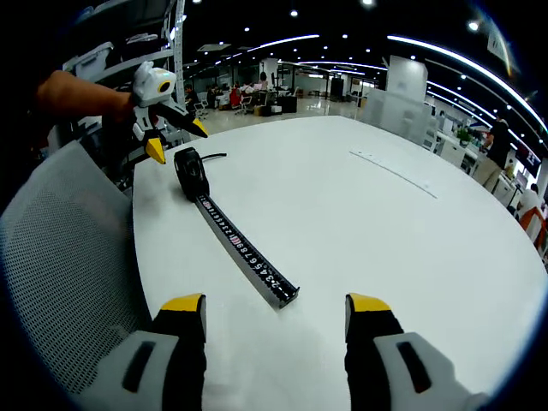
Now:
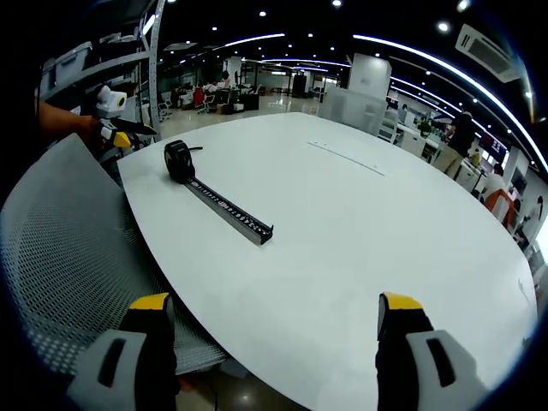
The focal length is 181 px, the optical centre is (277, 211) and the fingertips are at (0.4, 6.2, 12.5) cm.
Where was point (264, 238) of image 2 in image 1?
[285, 300]
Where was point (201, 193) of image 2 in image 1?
[212, 218]
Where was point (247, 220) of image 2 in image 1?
[264, 270]
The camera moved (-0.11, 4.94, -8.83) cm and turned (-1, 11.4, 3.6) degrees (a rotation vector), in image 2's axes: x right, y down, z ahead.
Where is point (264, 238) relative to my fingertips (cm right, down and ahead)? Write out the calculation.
Same point in image 1: (285, 300)
Lens distortion: too large to triangulate
Depth by eye: about 25.5 cm
Right of the camera = (x - centre x) * depth / focal length = (264 - 277) * 25.5 / 181 = -1.8 cm
Down from the camera = (y - centre y) * depth / focal length = (238 - 211) * 25.5 / 181 = 3.8 cm
From the fingertips = (right, down, depth) - fingertips = (-1.8, 3.8, 25.5) - (0.4, 6.2, 12.5) = (-2.2, -2.4, 13.0) cm
Between the fingers? no
